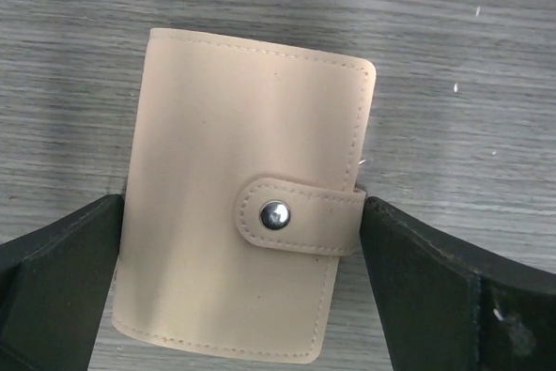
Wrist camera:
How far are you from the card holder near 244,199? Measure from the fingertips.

about 23 mm

